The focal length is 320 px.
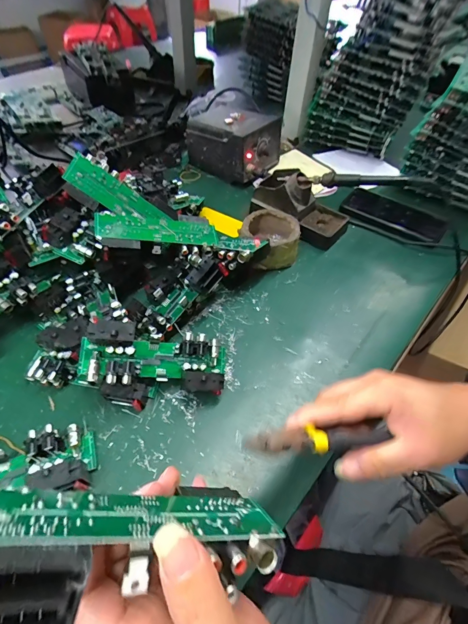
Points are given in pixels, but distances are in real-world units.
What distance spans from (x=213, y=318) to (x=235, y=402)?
0.372 ft

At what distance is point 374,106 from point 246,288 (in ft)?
1.504

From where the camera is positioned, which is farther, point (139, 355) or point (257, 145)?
point (257, 145)

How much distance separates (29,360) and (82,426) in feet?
0.359

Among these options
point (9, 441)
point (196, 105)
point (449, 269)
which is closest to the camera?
point (9, 441)

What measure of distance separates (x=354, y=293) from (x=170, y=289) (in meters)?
0.250

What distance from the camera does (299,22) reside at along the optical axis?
0.580 m

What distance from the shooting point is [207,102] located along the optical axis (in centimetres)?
73.4

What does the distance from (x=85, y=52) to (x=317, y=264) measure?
761 millimetres

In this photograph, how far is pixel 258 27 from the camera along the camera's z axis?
76.0cm

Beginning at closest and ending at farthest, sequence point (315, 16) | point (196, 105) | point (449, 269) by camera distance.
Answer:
point (449, 269) < point (315, 16) < point (196, 105)

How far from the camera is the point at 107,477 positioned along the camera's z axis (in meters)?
0.292

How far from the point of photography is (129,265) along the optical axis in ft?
1.299

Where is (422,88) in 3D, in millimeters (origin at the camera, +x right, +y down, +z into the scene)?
(330, -390, 563)

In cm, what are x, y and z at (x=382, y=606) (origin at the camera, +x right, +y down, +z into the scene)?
(15.0, 29.7, 32.4)

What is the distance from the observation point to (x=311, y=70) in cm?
61.0

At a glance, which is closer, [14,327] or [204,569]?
[204,569]

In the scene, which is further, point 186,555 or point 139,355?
point 139,355

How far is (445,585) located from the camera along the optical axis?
285mm

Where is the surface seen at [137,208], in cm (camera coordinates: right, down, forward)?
(-12.4, -13.4, 41.7)

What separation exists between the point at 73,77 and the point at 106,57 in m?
0.091

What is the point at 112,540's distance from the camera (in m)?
0.133

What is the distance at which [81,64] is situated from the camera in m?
0.729
